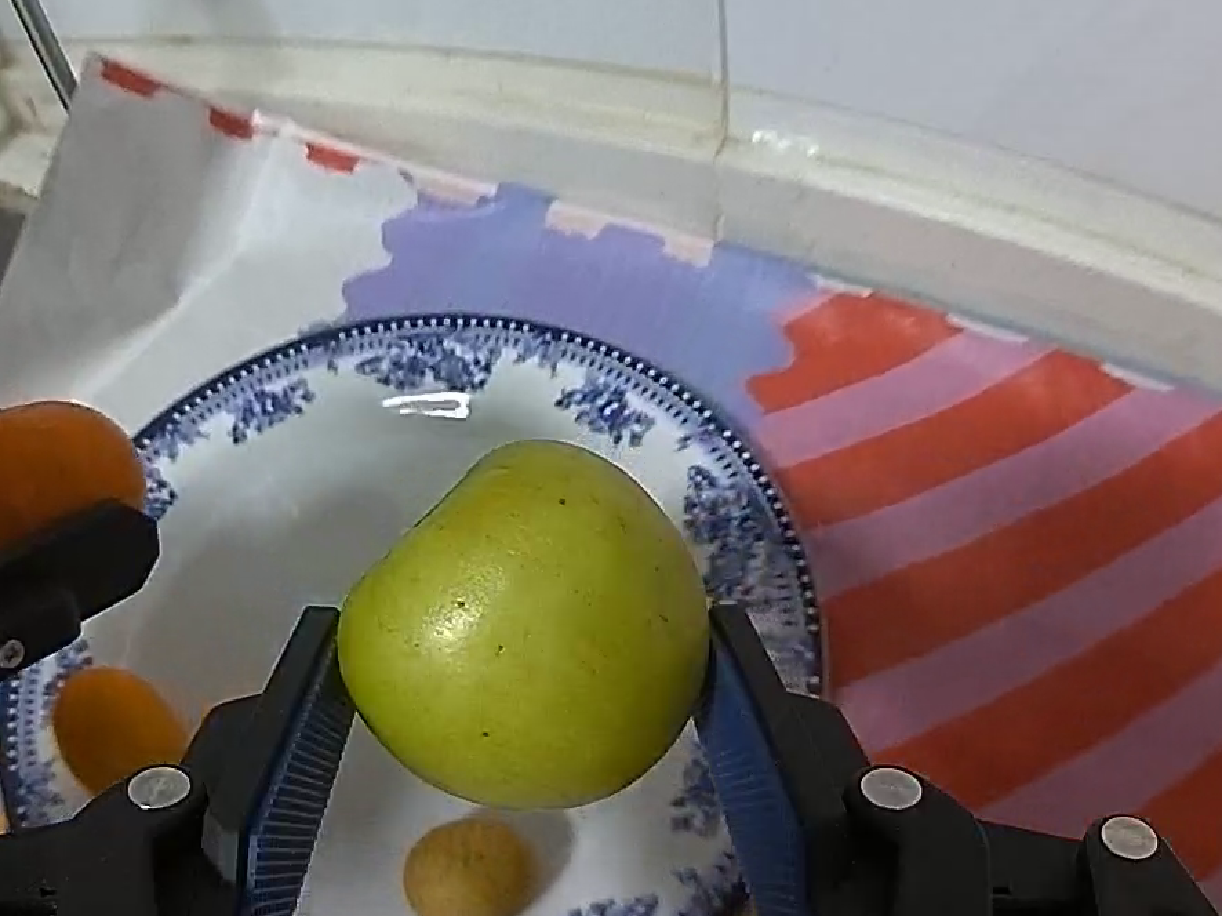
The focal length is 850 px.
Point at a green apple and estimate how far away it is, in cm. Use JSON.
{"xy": [526, 622], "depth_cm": 9.9}
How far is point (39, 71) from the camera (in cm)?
45.6
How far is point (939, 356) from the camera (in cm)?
23.5
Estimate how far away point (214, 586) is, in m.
0.225
